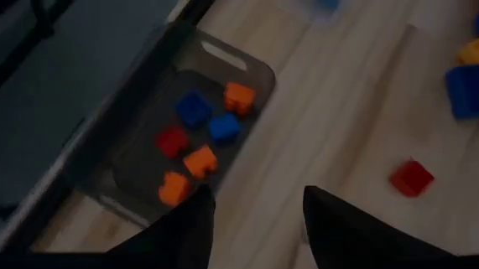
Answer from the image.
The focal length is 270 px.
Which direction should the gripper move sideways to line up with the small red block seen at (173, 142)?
Left

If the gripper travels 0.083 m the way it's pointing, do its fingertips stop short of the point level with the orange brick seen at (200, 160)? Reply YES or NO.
YES

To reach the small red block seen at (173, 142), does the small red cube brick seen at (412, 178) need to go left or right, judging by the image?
Left

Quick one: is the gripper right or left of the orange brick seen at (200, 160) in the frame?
Right

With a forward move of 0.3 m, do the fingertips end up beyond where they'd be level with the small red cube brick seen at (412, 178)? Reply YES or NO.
YES

